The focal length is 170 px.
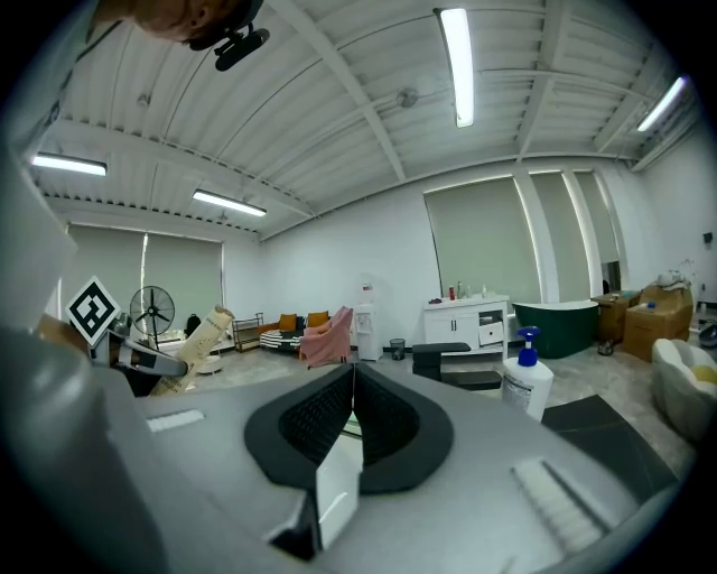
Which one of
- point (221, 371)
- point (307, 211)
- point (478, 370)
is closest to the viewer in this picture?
point (478, 370)

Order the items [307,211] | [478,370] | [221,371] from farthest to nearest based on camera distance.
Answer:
[307,211] > [221,371] > [478,370]

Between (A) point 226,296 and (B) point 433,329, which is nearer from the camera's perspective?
(B) point 433,329

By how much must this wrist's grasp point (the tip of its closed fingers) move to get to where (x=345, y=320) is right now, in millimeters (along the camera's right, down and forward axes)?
(-125, 402, 1868)

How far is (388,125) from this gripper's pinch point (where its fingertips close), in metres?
2.29

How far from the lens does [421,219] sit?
2.40 m

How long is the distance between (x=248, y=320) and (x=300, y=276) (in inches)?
63.12

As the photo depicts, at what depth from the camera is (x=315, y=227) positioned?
10.811 ft

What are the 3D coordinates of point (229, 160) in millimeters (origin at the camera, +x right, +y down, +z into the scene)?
(-1590, -1507, 1545)

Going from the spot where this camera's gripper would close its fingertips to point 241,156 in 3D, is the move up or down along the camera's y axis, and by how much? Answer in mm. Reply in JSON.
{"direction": "up", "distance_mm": 1586}

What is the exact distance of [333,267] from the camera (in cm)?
305.9

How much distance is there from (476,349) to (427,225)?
5.886ft

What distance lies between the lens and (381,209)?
8.823ft

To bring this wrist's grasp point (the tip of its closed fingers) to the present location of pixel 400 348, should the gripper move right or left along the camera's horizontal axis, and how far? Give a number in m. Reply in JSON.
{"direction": "right", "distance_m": 0.621}

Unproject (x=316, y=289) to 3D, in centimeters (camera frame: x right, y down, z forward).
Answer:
(-77.5, 15.7, 321.1)

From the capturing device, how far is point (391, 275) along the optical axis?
258.5cm

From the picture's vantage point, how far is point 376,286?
2678 mm

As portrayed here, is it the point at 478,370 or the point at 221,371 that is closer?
the point at 478,370

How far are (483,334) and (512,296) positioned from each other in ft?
2.95

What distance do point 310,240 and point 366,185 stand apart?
1.53m

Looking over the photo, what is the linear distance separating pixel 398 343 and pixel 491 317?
1.25 m

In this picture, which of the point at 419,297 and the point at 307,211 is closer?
the point at 419,297

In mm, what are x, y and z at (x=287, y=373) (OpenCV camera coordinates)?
(-938, 1249, 2039)

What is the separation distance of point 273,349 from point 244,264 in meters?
2.09

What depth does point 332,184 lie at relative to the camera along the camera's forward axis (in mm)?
2532

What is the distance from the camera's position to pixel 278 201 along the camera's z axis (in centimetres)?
244.6

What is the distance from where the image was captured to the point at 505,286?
191.3cm
